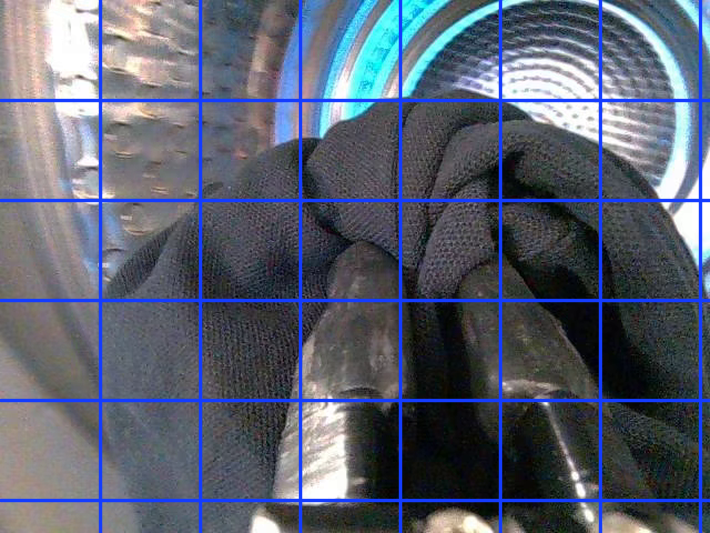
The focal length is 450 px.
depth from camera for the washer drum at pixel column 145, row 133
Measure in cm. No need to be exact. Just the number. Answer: 35
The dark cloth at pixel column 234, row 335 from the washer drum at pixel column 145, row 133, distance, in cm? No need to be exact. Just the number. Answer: 32
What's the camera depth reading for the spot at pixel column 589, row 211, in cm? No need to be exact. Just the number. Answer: 7
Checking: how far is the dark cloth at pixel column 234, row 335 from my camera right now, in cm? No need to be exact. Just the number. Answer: 8
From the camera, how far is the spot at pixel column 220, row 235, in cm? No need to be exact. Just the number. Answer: 9
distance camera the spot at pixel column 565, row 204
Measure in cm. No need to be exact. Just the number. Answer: 8
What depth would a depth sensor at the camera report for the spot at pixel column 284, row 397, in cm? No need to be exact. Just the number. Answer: 7
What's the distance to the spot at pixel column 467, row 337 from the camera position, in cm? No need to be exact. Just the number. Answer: 6
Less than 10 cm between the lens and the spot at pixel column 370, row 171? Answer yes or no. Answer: Yes.
